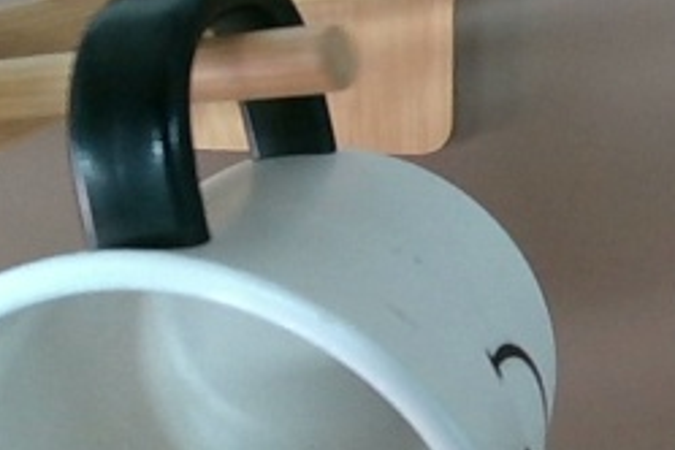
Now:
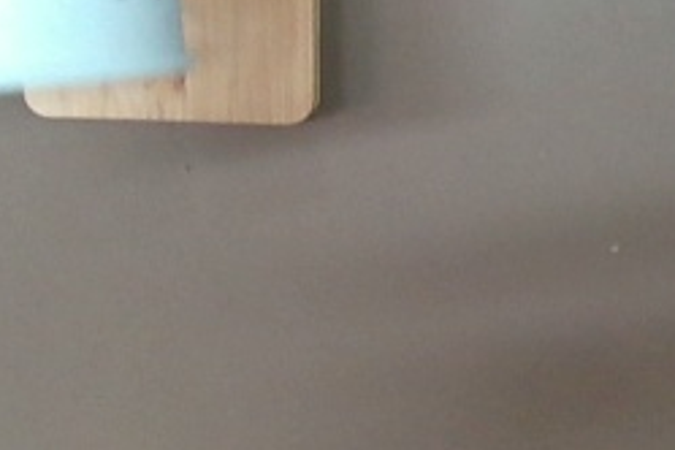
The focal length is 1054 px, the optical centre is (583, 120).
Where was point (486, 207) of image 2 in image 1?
[644, 241]
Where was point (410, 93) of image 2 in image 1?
[561, 116]
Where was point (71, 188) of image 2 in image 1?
hidden
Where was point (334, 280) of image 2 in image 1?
hidden
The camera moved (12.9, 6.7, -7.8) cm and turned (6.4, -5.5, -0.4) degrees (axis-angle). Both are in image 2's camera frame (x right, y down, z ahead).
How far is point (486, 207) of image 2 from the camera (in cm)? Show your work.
Same point in image 1: (644, 241)
Lens distortion: small
Corrected for the turn = (644, 241) rotated by (-6.4, 5.5, 0.4) degrees = (747, 365)
Parallax in x = 747 − 486 = 261 px
Pixels from centre = 747 − 583 = 164 px
Depth = (focal length × move right − pixels from centre × move ahead) ÷ parallax = (1054 × 12.9 − 164 × (-7.8)) ÷ 261 = (13596.6 − (-1279.2)) ÷ 261 = 14875.8 ÷ 261 = 57.0 cm
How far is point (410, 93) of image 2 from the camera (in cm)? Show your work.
Same point in image 1: (561, 116)
Lens distortion: small
Corrected for the turn = (561, 116) rotated by (-6.4, 5.5, 0.4) degrees = (662, 235)
Parallax in x = 662 − 410 = 252 px
Pixels from centre = 662 − 583 = 79 px
Depth = (focal length × move right − pixels from centre × move ahead) ÷ parallax = (1054 × 12.9 − 79 × (-7.8)) ÷ 252 = (13596.6 − (-616.2)) ÷ 252 = 14212.8 ÷ 252 = 56.4 cm
